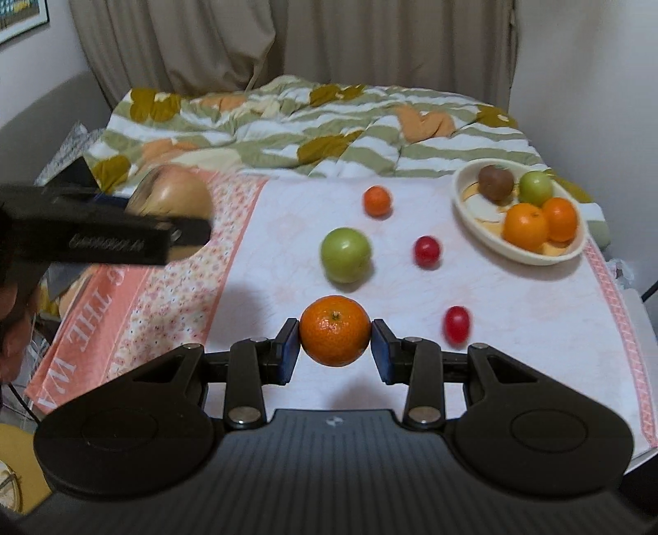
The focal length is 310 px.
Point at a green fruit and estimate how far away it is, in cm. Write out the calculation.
Position in the image: (346, 251)
Opposite edges: (345, 227), (345, 283)
Apparent span = 283 - 227 = 56 px
Real span ≈ 5.2 cm
Distance = focal length × real span / apparent span = 310 × 5.2 / 56 = 28.8 cm
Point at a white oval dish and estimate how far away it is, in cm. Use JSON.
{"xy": [467, 175], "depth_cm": 38.7}
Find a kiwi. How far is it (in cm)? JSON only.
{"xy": [494, 179], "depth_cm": 35.8}
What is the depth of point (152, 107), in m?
0.920
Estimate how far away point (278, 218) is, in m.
0.380
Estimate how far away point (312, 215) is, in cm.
38.0
